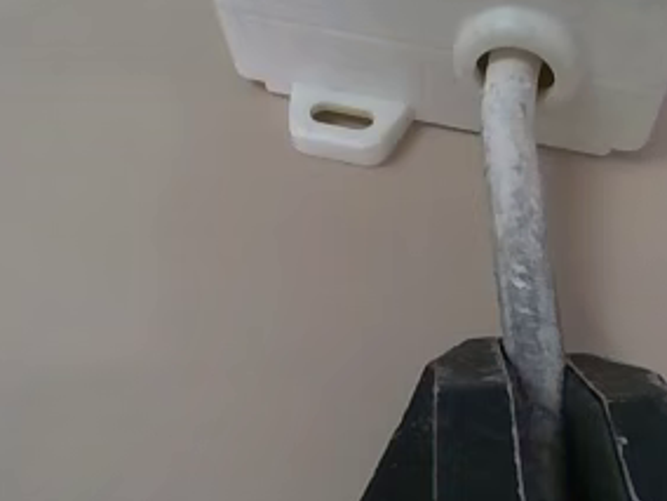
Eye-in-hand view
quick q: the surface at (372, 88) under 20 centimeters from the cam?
yes
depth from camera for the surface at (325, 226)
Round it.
about 13 centimeters
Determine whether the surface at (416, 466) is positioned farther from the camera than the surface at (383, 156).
no
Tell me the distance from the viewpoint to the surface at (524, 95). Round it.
about 11 centimeters
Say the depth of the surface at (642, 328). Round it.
about 12 centimeters
